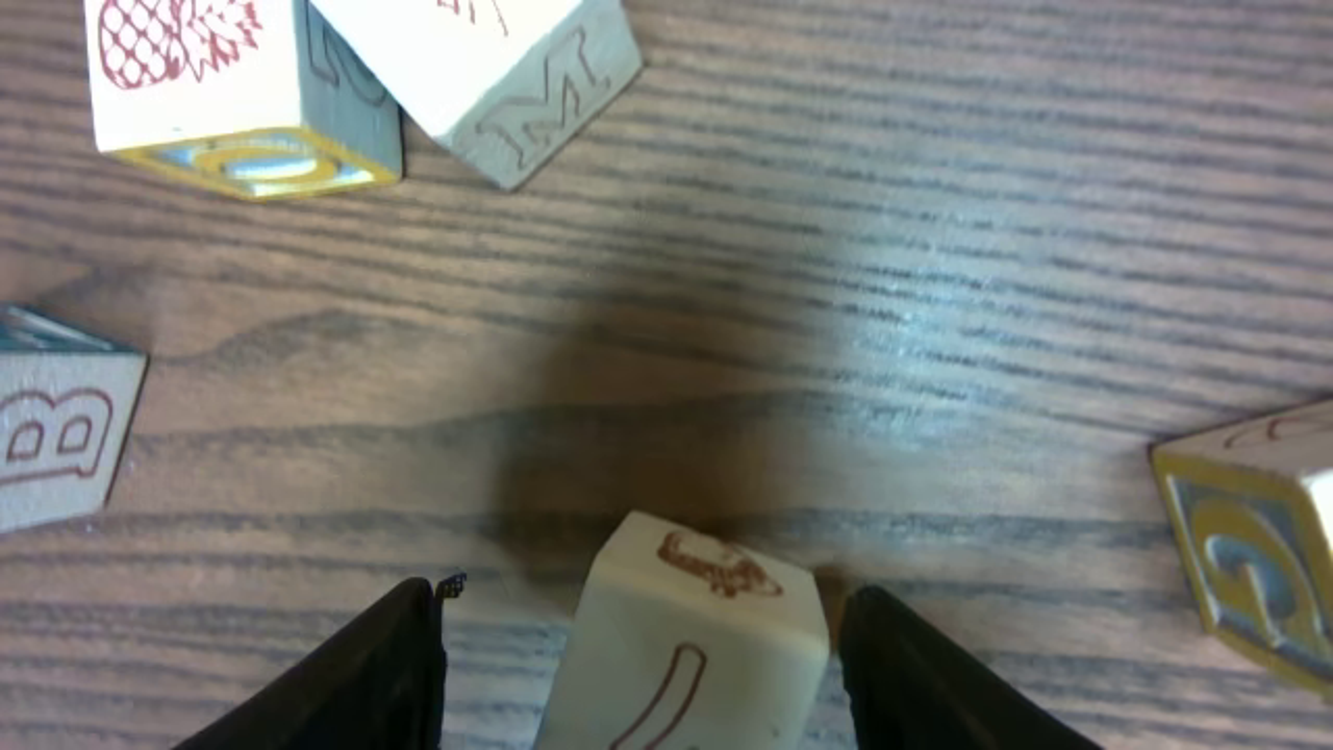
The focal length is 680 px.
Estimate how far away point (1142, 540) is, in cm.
10.1
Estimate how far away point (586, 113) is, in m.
0.108
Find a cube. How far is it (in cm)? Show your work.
Location: (696, 648)
Opposite edges: (574, 626), (812, 701)
Apparent size = √((812 - 574)² + (701 - 626)²) = 250 px
Real size ≈ 2.9 cm
Distance = focal length · real size / apparent size = 680 · 2.9 / 250 = 7.9 cm
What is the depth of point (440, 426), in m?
0.116
